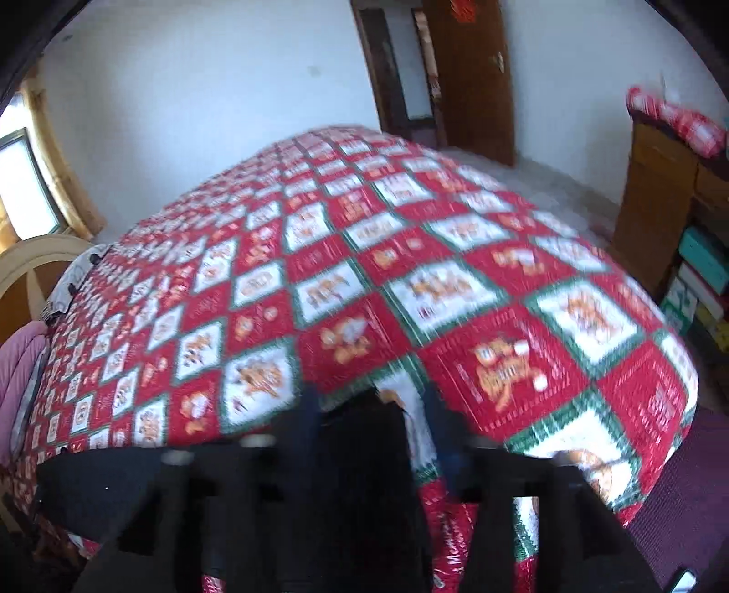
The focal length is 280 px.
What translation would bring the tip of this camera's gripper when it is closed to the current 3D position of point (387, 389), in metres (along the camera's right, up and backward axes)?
(0.014, -0.017, -0.065)

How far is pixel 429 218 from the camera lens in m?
0.381

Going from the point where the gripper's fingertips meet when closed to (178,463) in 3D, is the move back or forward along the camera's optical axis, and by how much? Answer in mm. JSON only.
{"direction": "back", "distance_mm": 71}

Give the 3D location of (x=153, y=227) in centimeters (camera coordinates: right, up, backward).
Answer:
(-92.6, 37.5, -90.7)

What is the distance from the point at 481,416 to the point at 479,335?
6.6 centimetres

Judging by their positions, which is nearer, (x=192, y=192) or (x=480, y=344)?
(x=480, y=344)

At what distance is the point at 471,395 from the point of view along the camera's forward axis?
164 mm

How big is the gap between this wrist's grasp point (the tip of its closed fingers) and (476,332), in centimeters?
10.9

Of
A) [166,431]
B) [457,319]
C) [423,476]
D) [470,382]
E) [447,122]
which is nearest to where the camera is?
[423,476]

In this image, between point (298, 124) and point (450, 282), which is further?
point (298, 124)

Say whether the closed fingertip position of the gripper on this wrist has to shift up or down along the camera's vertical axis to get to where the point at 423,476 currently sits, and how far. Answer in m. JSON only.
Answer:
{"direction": "down", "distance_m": 0.056}

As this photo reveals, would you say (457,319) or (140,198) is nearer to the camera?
(457,319)

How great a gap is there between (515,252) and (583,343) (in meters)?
0.138

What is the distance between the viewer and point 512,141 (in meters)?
1.714

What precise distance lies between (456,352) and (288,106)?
2384 millimetres

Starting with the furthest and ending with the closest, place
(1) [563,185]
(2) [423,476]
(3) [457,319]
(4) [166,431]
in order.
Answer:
1. (1) [563,185]
2. (4) [166,431]
3. (3) [457,319]
4. (2) [423,476]

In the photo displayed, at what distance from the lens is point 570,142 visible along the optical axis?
4.112 ft

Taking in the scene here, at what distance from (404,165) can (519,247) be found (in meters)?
0.432

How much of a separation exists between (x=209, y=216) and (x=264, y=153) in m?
0.690

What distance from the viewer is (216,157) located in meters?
1.777

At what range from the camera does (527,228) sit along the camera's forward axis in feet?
1.050

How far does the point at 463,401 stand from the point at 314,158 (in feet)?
2.801

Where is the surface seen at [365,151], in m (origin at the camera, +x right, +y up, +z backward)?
(-0.006, 0.480, -0.730)

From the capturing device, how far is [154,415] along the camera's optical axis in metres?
0.265

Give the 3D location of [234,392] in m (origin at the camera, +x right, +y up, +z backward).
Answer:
(-0.130, -0.077, -0.245)

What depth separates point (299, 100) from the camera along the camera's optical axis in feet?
5.629

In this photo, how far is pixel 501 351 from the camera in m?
0.177
